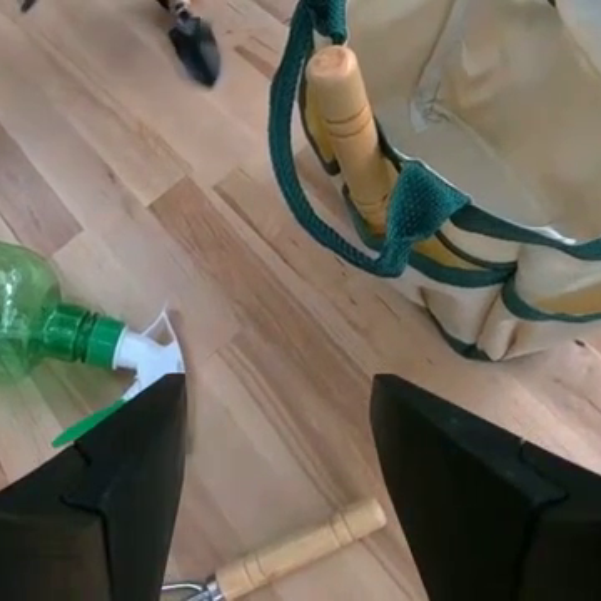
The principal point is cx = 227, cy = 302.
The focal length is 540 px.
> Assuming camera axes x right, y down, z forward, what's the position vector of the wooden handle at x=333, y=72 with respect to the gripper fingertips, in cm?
(2.0, -9.2, 6.4)
